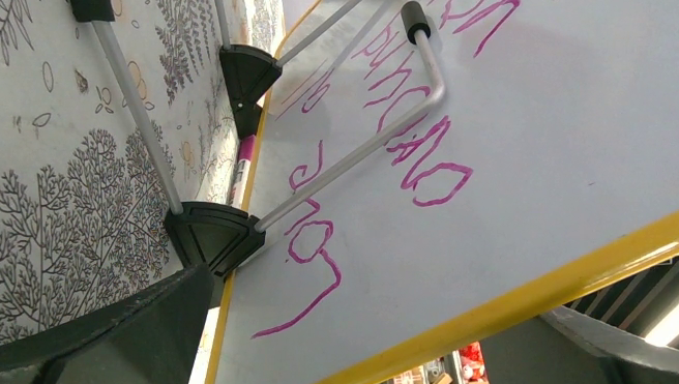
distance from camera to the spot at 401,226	0.14 metres
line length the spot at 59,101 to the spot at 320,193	0.10 metres
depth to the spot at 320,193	0.19 metres
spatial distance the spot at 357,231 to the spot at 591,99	0.08 metres
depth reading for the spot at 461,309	0.11 metres
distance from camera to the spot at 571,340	0.08 metres
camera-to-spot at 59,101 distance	0.12 metres
